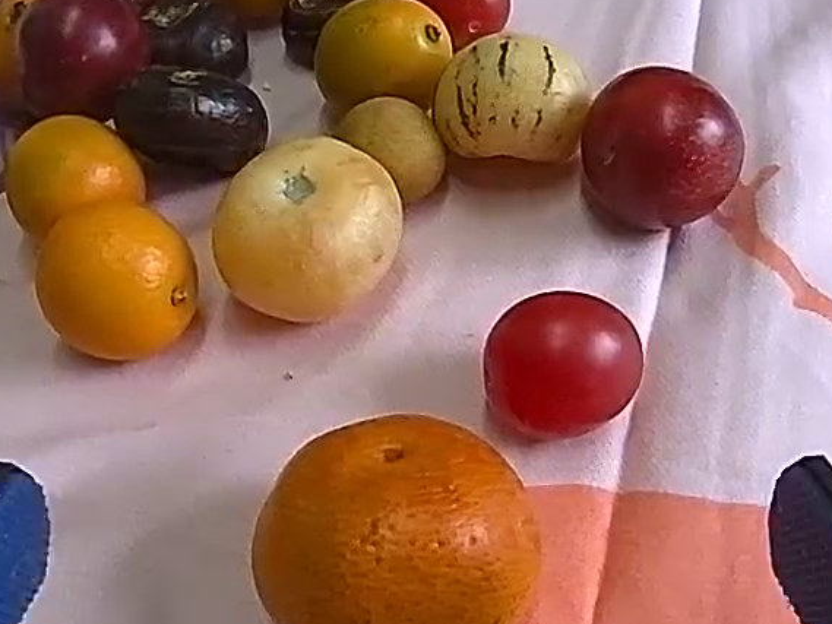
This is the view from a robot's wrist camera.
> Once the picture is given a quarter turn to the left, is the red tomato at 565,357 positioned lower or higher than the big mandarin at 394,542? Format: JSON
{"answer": "higher"}
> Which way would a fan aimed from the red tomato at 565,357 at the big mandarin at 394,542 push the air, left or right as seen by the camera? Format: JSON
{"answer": "left"}
